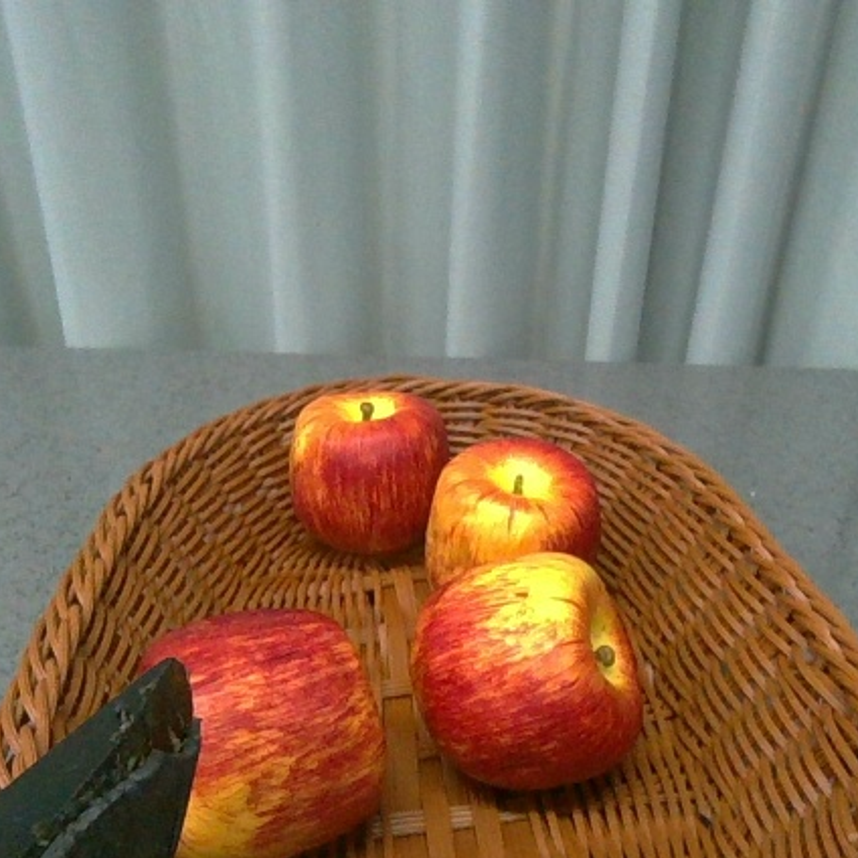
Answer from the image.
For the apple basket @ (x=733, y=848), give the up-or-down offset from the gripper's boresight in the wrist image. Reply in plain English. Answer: Offset is 132 mm down.
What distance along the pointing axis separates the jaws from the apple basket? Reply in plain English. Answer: The apple basket: 71 mm.
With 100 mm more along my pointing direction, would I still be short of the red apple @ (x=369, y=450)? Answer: yes
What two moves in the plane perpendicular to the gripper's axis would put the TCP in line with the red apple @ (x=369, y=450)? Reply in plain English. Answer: Move 37 mm left and 73 mm down.
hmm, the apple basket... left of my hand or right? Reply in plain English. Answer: That's right.
